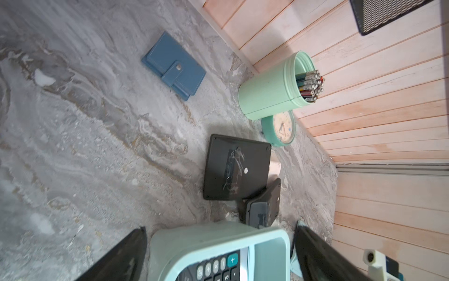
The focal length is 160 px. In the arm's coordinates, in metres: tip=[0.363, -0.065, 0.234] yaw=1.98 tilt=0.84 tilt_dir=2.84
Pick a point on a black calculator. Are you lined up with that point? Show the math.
Black calculator: pixel (220, 268)
Going straight down, the gripper lands at: (144, 189)
Error right in the image ~ 0.096 m
Error up in the image ~ -0.109 m
Image right, in the arm's axes = (cos(yaw), sin(yaw)) = (cos(1.98), sin(1.98)) = (-0.398, 0.917)
Image up, in the arm's axes = (-sin(yaw), cos(yaw)) = (-0.917, -0.398)
Move = error right * image right + error up * image up = 0.096 * (-0.398, 0.917) + (-0.109) * (-0.917, -0.398) = (0.062, 0.131) m
Target = tip + move = (0.363, -0.065) + (0.062, 0.131) = (0.425, 0.066) m
Length of the move = sqrt(0.062**2 + 0.131**2) = 0.145 m
Lined up (within 0.02 m)? 0.145 >= 0.02, so no
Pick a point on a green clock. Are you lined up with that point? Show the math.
Green clock: pixel (278, 125)
Going straight down, the gripper lands at: (144, 189)
Error right in the image ~ 0.333 m
Error up in the image ~ 0.144 m
Image right, in the arm's axes = (cos(yaw), sin(yaw)) = (cos(1.98), sin(1.98)) = (-0.398, 0.917)
Image up, in the arm's axes = (-sin(yaw), cos(yaw)) = (-0.917, -0.398)
Move = error right * image right + error up * image up = 0.333 * (-0.398, 0.917) + 0.144 * (-0.917, -0.398) = (-0.265, 0.248) m
Target = tip + move = (0.363, -0.065) + (-0.265, 0.248) = (0.098, 0.183) m
Length of the move = sqrt((-0.265)**2 + 0.248**2) = 0.363 m
Lined up (within 0.02 m)? 0.363 >= 0.02, so no
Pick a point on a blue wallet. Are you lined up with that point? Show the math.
Blue wallet: pixel (167, 59)
Going straight down, the gripper lands at: (144, 189)
Error right in the image ~ 0.021 m
Error up in the image ~ 0.223 m
Image right, in the arm's axes = (cos(yaw), sin(yaw)) = (cos(1.98), sin(1.98)) = (-0.398, 0.917)
Image up, in the arm's axes = (-sin(yaw), cos(yaw)) = (-0.917, -0.398)
Move = error right * image right + error up * image up = 0.021 * (-0.398, 0.917) + 0.223 * (-0.917, -0.398) = (-0.213, -0.069) m
Target = tip + move = (0.363, -0.065) + (-0.213, -0.069) = (0.150, -0.134) m
Length of the move = sqrt((-0.213)**2 + (-0.069)**2) = 0.224 m
Lined up (within 0.02 m)? 0.224 >= 0.02, so no
